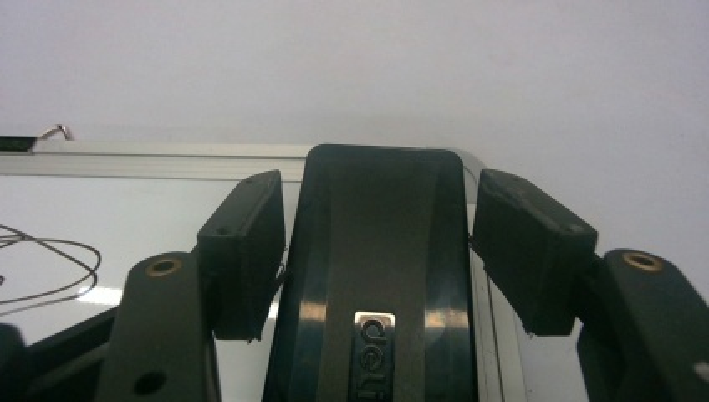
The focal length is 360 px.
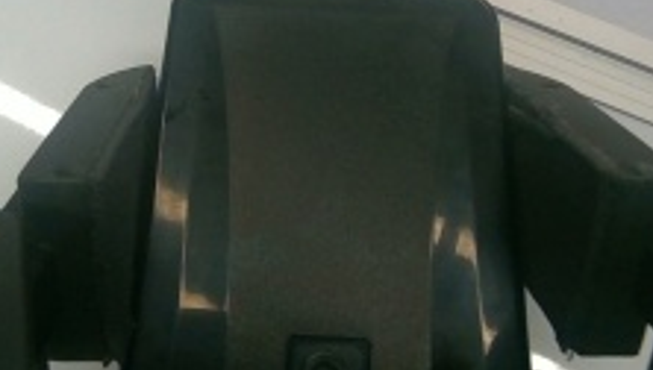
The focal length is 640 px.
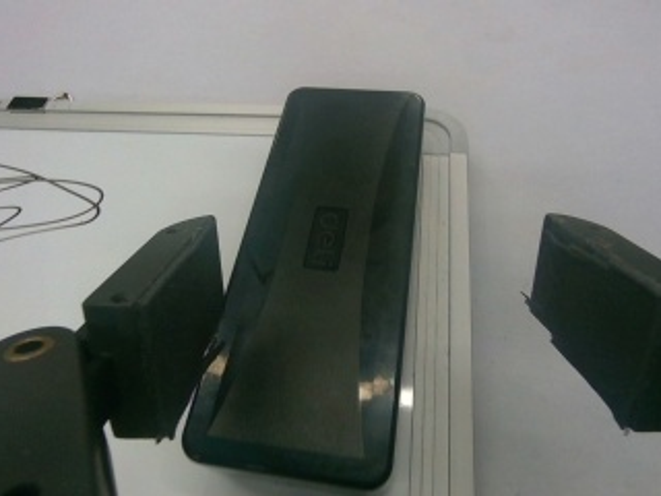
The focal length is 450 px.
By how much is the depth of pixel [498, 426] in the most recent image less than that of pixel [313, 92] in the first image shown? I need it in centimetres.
5.0 centimeters.

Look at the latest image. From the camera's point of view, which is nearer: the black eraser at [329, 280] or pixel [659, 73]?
The black eraser at [329, 280].

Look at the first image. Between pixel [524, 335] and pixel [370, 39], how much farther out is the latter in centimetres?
Around 8.1 centimeters.

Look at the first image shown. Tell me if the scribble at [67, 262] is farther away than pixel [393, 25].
No.

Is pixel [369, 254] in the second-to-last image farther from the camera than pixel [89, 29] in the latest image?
No.

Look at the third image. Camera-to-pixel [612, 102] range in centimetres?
Around 19.8 centimeters.

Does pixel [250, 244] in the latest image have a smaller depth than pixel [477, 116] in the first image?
Yes.

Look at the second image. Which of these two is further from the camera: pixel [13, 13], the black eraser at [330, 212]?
Pixel [13, 13].

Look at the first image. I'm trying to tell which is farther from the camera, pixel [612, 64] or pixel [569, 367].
Pixel [612, 64].

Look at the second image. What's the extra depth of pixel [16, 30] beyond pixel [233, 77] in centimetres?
Around 3.5 centimeters.

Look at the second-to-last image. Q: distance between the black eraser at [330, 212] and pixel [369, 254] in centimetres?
Around 0.7 centimeters.

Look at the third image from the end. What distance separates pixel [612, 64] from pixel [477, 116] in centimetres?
Around 8.3 centimeters.

